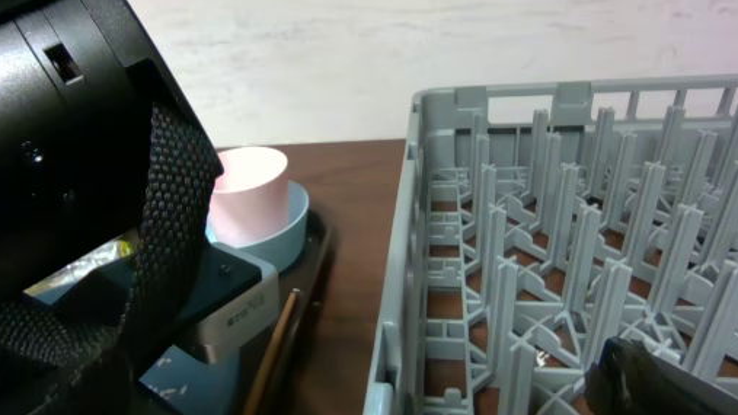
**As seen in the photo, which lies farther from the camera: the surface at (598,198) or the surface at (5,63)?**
The surface at (598,198).

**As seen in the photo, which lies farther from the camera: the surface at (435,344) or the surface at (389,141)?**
The surface at (389,141).

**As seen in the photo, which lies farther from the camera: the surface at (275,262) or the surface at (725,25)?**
The surface at (725,25).

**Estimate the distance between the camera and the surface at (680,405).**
72 millimetres.

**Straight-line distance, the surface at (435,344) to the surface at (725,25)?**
510 millimetres.

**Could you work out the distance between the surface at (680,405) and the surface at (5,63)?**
126 millimetres.

